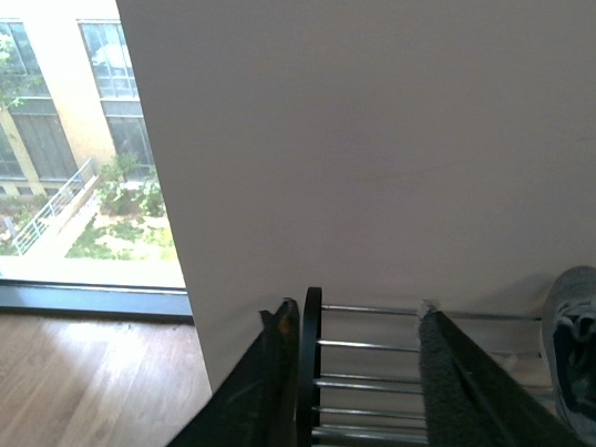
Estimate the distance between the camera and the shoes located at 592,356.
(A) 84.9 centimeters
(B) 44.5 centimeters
B
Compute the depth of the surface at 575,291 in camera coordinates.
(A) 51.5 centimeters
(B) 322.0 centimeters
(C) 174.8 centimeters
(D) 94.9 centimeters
A
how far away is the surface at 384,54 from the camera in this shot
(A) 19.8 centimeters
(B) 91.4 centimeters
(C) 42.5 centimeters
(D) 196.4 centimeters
C
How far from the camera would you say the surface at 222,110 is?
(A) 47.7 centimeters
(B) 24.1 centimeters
A
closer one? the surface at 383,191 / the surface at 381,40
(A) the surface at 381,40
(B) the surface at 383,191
A
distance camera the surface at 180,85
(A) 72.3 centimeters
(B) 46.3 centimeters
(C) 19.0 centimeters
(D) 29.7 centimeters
B
